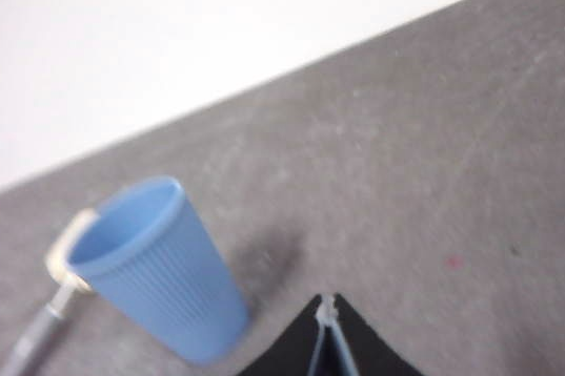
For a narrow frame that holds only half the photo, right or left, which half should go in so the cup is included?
left

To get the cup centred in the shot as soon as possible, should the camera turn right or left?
left

